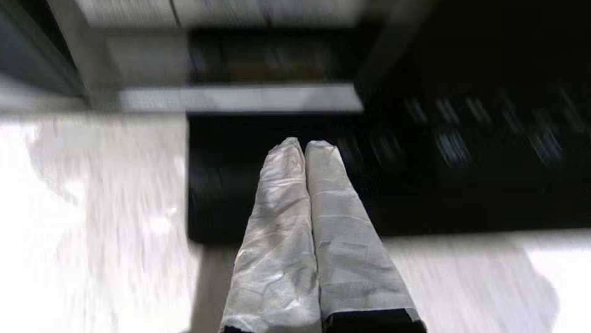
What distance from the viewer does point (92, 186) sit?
179mm

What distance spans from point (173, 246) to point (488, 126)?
6.01 inches

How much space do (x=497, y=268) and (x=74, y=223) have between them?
0.190m

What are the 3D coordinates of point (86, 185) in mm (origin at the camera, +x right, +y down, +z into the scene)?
(-96, 9, 179)

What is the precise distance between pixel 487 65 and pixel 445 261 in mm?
96

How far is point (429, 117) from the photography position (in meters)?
0.192

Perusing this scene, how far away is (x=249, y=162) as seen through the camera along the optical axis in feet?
0.553

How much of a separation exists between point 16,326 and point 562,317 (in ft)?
0.772

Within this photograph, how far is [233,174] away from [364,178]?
0.186 ft

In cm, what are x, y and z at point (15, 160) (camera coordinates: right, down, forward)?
(-13.0, -0.3, 17.8)

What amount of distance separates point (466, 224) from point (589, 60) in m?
0.104

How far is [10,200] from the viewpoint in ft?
0.568

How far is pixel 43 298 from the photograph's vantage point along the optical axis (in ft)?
0.537

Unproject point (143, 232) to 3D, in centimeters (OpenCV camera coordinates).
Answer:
(-6.8, 2.9, 17.6)

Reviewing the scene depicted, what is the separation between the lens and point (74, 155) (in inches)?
7.15

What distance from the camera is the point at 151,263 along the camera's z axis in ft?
0.566

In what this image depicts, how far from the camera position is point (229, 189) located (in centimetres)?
16.9

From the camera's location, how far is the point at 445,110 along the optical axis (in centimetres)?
19.4
